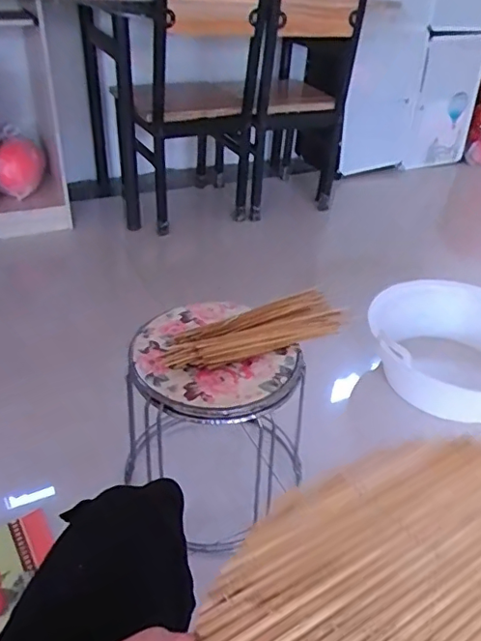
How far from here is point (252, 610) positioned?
0.371 metres

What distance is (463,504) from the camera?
18.72 inches

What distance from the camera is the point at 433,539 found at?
43.6 centimetres

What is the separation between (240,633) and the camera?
1.165 ft

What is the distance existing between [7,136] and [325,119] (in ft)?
4.676

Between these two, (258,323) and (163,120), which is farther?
(163,120)

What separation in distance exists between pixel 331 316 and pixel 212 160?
2.047 metres

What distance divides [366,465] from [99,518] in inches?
10.44

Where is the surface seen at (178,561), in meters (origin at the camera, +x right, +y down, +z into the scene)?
(-0.063, 0.243, 0.542)

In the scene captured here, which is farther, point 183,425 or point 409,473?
point 183,425

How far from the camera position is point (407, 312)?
4.837 ft

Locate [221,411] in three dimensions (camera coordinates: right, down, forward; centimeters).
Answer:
(-2.9, 13.9, 82.4)

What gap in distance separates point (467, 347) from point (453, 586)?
1.171m

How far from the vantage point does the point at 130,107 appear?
2679 mm

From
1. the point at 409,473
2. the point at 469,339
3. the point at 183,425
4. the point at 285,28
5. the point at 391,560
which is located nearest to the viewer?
the point at 391,560

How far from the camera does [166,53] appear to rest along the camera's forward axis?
2.007 metres

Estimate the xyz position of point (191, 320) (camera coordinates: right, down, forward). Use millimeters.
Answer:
(-92, 0, 1027)

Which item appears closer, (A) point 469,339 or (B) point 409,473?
(B) point 409,473

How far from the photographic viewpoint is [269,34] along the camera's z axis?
2003mm

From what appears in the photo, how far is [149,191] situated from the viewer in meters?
2.763

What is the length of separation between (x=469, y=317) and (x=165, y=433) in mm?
858

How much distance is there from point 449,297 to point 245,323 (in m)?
0.732

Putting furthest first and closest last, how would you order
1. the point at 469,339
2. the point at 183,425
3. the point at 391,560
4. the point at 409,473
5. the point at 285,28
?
the point at 285,28
the point at 469,339
the point at 183,425
the point at 409,473
the point at 391,560
